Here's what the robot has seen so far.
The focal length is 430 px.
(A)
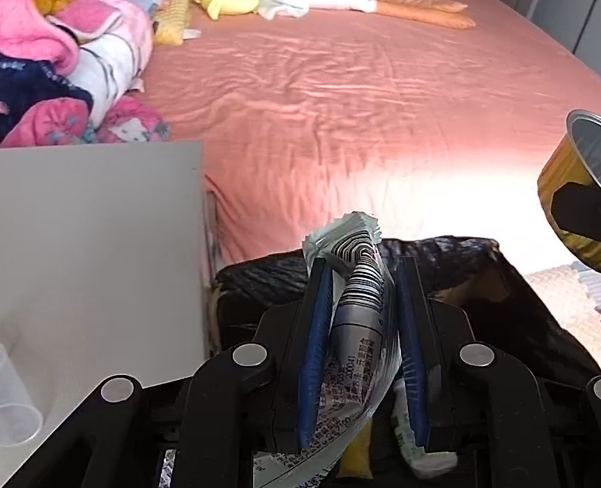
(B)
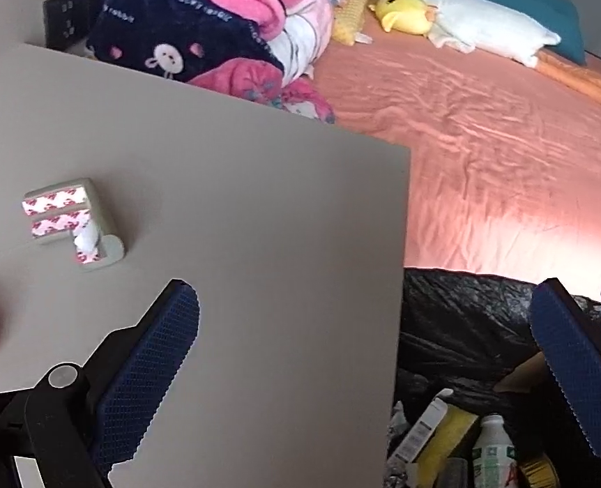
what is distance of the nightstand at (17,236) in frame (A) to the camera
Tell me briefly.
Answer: The camera is 296 mm from the nightstand at (17,236) in frame (A).
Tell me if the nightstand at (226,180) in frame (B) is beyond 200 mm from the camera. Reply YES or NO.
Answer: YES
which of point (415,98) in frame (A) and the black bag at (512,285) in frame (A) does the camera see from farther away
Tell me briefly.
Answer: It's point (415,98) in frame (A).
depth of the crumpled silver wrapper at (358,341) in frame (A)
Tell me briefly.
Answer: Its depth is about 103 mm.
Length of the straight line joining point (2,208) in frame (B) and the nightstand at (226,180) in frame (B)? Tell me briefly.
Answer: I get 190 mm.
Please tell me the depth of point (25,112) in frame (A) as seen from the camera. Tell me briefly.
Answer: That's 455 mm.
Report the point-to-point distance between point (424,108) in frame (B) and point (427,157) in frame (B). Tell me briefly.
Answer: They're about 206 mm apart.
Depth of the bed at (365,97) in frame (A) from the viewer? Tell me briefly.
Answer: Close to 1018 mm.
